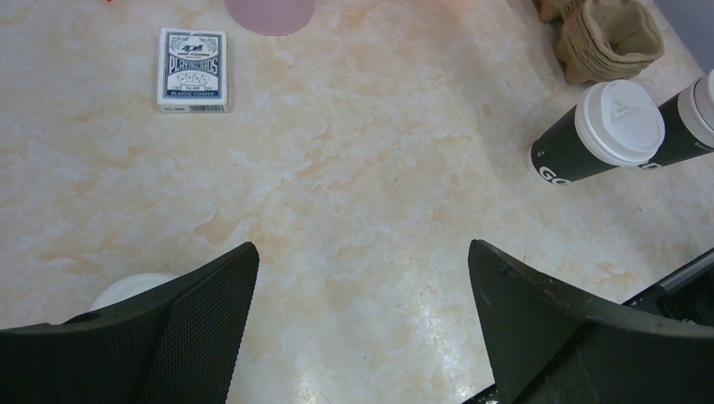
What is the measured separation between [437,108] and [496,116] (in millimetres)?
81

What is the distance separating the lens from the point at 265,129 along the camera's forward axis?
387 mm

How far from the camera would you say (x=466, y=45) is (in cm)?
49.0

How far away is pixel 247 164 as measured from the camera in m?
0.371

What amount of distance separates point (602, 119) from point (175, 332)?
0.386 metres

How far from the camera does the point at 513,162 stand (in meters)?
0.449

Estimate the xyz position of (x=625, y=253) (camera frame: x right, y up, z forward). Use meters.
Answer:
(0.324, -0.064, 0.445)

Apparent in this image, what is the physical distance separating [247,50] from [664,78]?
624 millimetres

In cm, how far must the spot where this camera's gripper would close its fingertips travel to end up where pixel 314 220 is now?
22.6

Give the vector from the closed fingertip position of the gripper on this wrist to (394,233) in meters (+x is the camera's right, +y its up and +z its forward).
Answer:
(0.033, -0.014, 0.236)

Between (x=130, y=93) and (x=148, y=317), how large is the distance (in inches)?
14.75

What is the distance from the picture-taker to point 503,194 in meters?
0.431

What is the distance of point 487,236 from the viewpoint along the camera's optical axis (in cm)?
40.9

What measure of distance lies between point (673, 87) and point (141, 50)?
742mm

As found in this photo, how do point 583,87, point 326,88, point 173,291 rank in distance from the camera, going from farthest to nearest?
1. point 583,87
2. point 326,88
3. point 173,291

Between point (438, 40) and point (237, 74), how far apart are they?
0.263m

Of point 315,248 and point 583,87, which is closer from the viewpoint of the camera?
point 315,248

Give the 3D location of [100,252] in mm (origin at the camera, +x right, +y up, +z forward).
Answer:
(-231, -44, 317)

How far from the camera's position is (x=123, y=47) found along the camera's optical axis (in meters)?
0.379

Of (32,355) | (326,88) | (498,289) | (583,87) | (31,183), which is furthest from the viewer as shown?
(583,87)

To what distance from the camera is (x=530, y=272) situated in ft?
0.352

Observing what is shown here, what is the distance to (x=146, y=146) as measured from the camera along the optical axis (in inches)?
13.94

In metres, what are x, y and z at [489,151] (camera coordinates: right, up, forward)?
(0.155, 0.063, 0.445)

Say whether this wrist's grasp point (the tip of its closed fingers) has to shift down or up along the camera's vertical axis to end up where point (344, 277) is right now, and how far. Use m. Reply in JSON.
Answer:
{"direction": "down", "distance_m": 0.055}

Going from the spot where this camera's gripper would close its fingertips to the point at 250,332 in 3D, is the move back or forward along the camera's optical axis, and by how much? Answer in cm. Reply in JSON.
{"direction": "forward", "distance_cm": 17.6}

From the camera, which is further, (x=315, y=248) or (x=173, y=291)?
(x=315, y=248)
